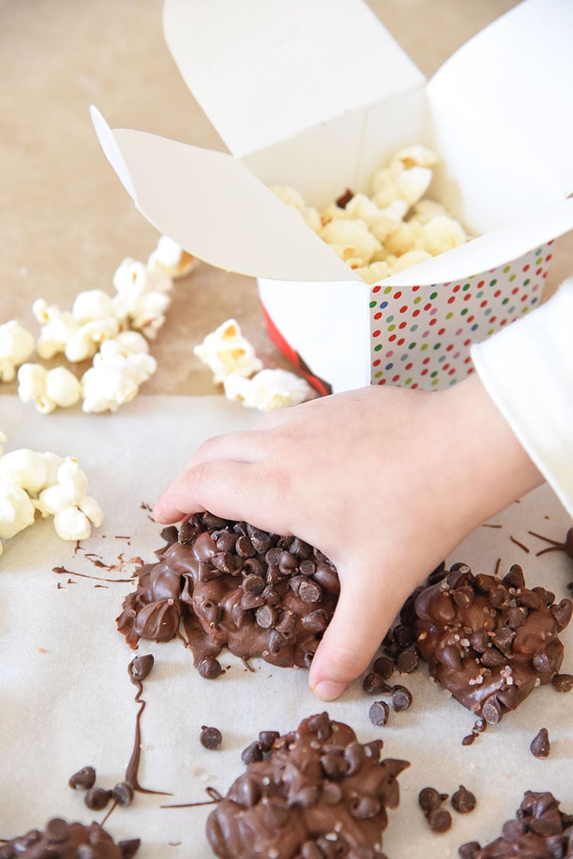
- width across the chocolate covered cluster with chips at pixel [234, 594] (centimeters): 6.1
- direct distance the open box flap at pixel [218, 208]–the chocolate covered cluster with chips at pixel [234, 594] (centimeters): 11.5
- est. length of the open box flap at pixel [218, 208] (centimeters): 9.2
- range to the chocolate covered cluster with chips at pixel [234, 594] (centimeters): 39.0
